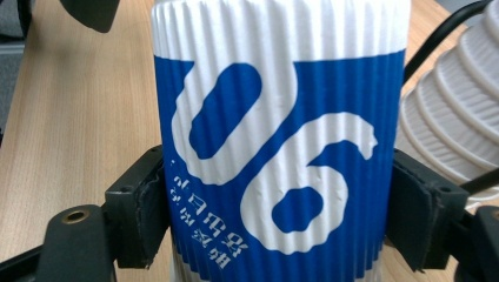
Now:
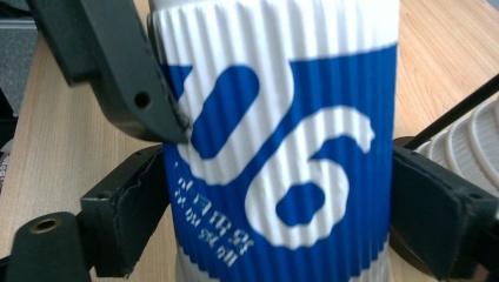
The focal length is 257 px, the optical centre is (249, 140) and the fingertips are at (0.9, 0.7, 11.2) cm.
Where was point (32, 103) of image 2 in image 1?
[18, 113]
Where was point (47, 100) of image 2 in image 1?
[32, 109]
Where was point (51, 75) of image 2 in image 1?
[36, 86]
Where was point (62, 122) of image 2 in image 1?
[47, 128]
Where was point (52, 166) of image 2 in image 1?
[38, 166]
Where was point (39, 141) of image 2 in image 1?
[25, 145]
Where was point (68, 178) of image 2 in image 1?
[53, 176]
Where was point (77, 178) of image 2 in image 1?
[61, 175]
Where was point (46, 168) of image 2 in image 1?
[32, 169]
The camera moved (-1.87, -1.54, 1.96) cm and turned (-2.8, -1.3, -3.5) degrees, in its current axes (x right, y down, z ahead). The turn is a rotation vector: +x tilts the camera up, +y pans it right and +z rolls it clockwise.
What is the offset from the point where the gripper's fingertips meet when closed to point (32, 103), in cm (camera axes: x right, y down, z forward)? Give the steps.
Same point in image 1: (18, 113)
Lens distortion: small
Without the rotation = (18, 113) rotated by (2.8, 1.3, 3.5) degrees = (29, 87)
Parallax in y = 87 - 103 = -16 px
Pixels from centre = 87 - 140 = -53 px
Depth = (focal length * move down - pixels from centre * move ahead) / parallax = (257 * (-1.54) - (-53) * 1.96) / (-16) = (-395.78 - (-103.88)) / (-16) = -291.9 / (-16) = 18.2 cm
Right of the camera = (x - centre x) * depth / focal length = (32 - 249) * 18.2 / 257 = -15.4 cm
Down from the camera = (y - centre y) * depth / focal length = (103 - 140) * 18.2 / 257 = -2.6 cm
Offset = (right, down, depth) - fingertips = (-15.4, -2.6, 18.2) - (0.9, 0.7, 11.2) = (-16.3, -3.3, 7.0) cm
Would the fingertips close on that exact spot? no
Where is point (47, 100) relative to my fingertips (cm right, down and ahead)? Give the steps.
Same point in image 1: (32, 109)
Lens distortion: small
Without the rotation = (32, 109) rotated by (2.8, 1.3, 3.5) degrees = (43, 84)
Parallax in y = 84 - 100 = -16 px
Pixels from centre = 84 - 140 = -56 px
Depth = (focal length * move down - pixels from centre * move ahead) / parallax = (257 * (-1.54) - (-56) * 1.96) / (-16) = (-395.78 - (-109.76)) / (-16) = -286.02 / (-16) = 17.9 cm
Right of the camera = (x - centre x) * depth / focal length = (47 - 249) * 17.9 / 257 = -14.1 cm
Down from the camera = (y - centre y) * depth / focal length = (100 - 140) * 17.9 / 257 = -2.8 cm
Offset = (right, down, depth) - fingertips = (-14.1, -2.8, 17.9) - (0.9, 0.7, 11.2) = (-15.0, -3.5, 6.7) cm
Would the fingertips close on that exact spot? no
